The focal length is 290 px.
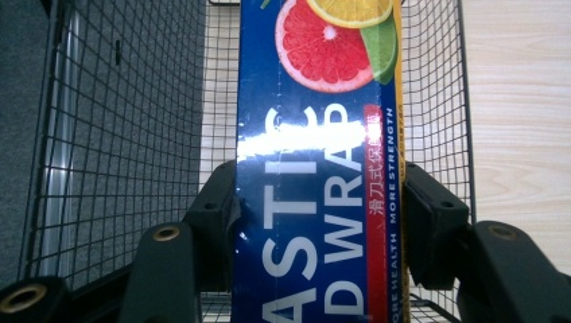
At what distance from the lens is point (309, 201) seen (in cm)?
8.1

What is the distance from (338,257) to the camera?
78 mm

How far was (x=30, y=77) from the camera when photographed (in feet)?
3.324

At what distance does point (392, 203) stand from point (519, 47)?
42.5cm

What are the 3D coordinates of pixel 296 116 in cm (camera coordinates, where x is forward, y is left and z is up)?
(8.5, -0.3, 1.3)

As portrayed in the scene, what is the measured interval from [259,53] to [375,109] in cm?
3.8

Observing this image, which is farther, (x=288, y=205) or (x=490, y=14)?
(x=490, y=14)

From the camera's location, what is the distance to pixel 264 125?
0.282ft

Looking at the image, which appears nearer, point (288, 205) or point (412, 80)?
point (288, 205)

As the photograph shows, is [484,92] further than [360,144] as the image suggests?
Yes

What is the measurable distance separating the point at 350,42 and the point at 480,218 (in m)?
0.349

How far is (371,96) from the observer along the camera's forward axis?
84mm

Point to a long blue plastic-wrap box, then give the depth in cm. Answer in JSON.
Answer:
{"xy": [317, 162], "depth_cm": 8.2}

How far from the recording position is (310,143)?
8.3 cm

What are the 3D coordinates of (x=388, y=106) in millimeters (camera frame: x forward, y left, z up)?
(83, -29, 16)

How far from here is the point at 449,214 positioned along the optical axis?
0.071 meters

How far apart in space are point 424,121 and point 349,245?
0.328 m

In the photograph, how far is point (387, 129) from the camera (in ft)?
0.271
